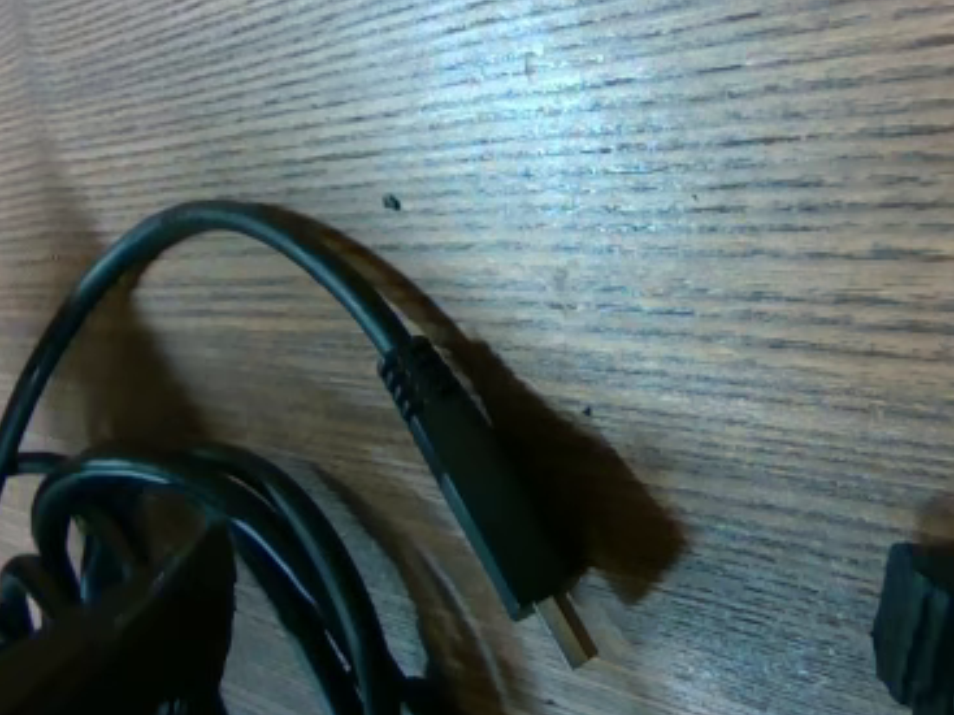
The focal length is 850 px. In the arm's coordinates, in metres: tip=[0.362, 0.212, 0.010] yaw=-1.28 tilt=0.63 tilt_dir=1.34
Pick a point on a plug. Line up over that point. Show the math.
Plug: pixel (523, 560)
Where the gripper would land: (666, 510)
Error right in the picture ≈ -0.017 m
Error up in the picture ≈ -0.008 m
Picture right, in the arm's axes = (cos(yaw), sin(yaw)) = (cos(-1.28), sin(-1.28)) = (0.287, -0.958)
Picture up, in the arm's axes = (-sin(yaw), cos(yaw)) = (0.958, 0.287)
Move = error right · picture right + error up · picture up = -0.017 · (0.287, -0.958) + (-0.008) · (0.958, 0.287) = (-0.013, 0.014) m
Target = tip + move = (0.362, 0.212) + (-0.013, 0.014) = (0.349, 0.226) m
Distance to move = √((-0.013)² + 0.014²) = 0.019 m
Lined up already (within 0.02 m)? 0.019 < 0.02, so yes
